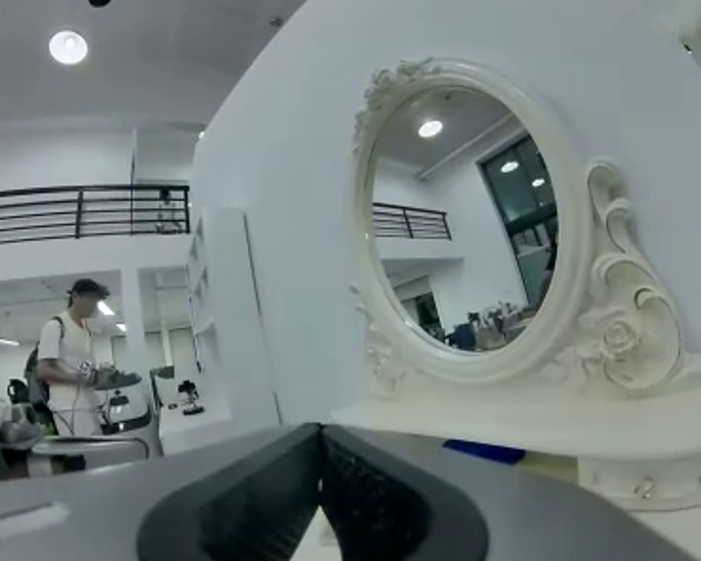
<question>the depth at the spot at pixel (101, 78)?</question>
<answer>It's roughly 2.975 meters from the lens.</answer>
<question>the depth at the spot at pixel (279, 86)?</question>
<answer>It's roughly 1.120 meters from the lens.</answer>
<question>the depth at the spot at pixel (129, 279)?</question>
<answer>It's roughly 2.958 meters from the lens.</answer>
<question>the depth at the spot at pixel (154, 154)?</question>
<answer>It's roughly 3.920 meters from the lens.</answer>
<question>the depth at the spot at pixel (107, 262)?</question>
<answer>It's roughly 2.831 meters from the lens.</answer>
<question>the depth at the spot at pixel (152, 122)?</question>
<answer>It's roughly 3.626 meters from the lens.</answer>
